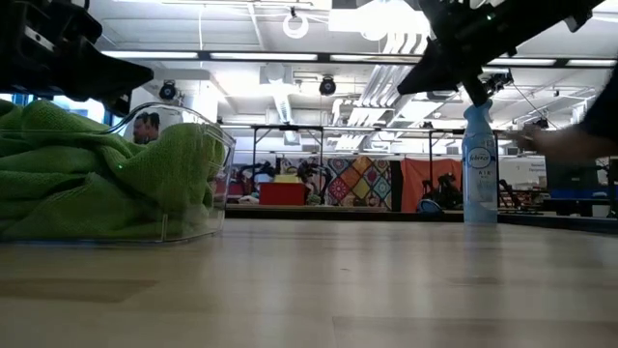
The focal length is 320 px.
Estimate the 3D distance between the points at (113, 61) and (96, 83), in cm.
3.3
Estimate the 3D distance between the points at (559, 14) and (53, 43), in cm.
57.2
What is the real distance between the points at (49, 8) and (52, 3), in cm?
0.7
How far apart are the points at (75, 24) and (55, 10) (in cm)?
2.2
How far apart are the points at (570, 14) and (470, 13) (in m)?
0.10
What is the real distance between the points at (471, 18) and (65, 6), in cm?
49.4
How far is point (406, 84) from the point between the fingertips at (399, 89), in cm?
1.6
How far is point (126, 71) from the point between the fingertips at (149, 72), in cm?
2.3
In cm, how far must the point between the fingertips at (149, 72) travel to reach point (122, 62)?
3.0
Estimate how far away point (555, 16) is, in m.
0.36
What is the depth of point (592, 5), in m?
0.35
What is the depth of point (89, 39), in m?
0.41
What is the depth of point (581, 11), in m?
0.35
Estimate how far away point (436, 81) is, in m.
0.43
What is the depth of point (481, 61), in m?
0.40
